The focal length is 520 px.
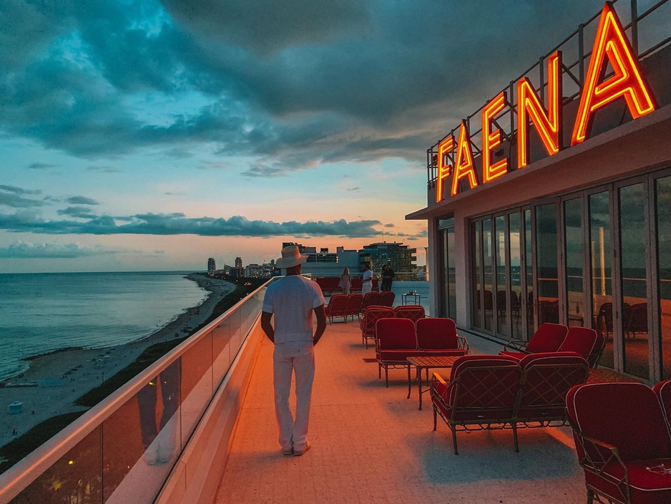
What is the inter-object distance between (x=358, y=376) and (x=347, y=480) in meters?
4.03

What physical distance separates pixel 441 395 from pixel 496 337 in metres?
7.15

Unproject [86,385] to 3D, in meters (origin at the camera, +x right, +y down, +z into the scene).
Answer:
(-16.93, 9.09, 35.22)

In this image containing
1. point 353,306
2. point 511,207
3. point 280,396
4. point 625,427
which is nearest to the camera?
point 625,427

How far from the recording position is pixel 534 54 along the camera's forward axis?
1203cm

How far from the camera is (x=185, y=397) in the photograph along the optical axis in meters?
3.66

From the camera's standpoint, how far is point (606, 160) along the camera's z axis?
285 inches

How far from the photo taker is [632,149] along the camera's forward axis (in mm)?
6660

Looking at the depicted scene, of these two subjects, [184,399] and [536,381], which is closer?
[184,399]

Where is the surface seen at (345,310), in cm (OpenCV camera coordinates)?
(30, 171, 1519)

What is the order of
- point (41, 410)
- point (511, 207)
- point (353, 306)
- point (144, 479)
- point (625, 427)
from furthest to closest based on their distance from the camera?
point (41, 410), point (353, 306), point (511, 207), point (625, 427), point (144, 479)

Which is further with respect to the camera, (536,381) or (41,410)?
(41,410)

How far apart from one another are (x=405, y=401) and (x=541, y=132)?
14.8 feet

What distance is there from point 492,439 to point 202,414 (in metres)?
2.84

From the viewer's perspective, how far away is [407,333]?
8086 millimetres

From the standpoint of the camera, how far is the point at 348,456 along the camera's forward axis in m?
4.73

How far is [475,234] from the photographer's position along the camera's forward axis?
13.1 m

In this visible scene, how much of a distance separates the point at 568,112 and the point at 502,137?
2.21 meters

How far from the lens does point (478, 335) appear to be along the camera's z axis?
12453 millimetres

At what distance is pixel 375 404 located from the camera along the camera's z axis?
654 centimetres

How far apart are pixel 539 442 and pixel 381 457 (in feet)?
5.27

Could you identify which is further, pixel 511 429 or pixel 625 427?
pixel 511 429

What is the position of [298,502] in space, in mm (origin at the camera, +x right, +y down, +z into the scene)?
(-271, 1846, 3807)
